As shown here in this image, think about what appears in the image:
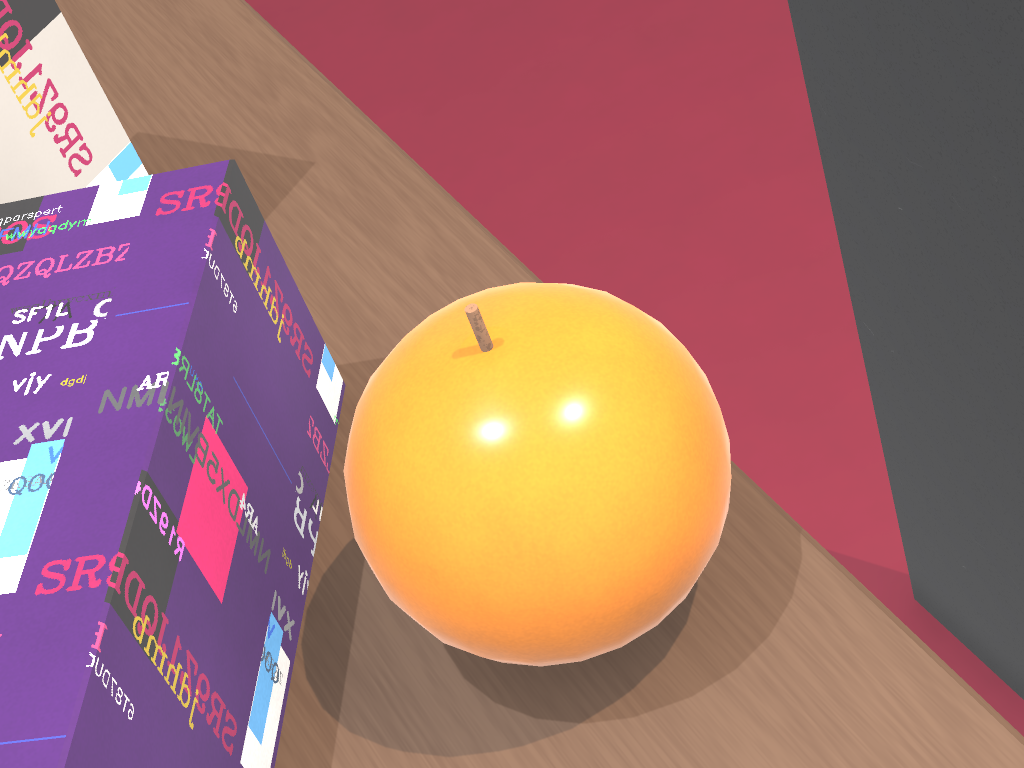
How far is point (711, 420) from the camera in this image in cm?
34.8

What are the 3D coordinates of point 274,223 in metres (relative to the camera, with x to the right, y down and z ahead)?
(-0.067, -0.045, 0.511)

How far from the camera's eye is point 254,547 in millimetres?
382

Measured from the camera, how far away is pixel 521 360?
336 mm

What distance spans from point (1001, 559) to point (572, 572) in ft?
2.630

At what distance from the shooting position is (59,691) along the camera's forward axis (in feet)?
0.999

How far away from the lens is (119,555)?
32.4cm

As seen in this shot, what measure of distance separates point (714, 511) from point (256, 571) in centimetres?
9.9

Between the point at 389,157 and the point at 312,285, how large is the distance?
2.08 inches

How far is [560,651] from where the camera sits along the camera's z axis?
345 mm

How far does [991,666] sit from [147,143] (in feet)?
2.646

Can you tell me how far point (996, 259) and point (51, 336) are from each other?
602mm

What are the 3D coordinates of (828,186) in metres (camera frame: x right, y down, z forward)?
(0.174, -0.109, 1.003)

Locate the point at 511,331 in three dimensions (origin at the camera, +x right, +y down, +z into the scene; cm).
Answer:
(0.0, -1.0, 34.1)

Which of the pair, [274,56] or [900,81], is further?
[900,81]

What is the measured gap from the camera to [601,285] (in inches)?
62.08

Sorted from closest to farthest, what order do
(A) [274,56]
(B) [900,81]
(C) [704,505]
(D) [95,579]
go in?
1. (D) [95,579]
2. (C) [704,505]
3. (A) [274,56]
4. (B) [900,81]

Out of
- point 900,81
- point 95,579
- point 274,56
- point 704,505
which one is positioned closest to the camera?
point 95,579

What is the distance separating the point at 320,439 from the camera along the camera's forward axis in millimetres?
429

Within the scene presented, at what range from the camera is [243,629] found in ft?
1.214

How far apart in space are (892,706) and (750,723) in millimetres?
27

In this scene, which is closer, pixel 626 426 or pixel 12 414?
pixel 626 426

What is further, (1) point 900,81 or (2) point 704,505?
(1) point 900,81
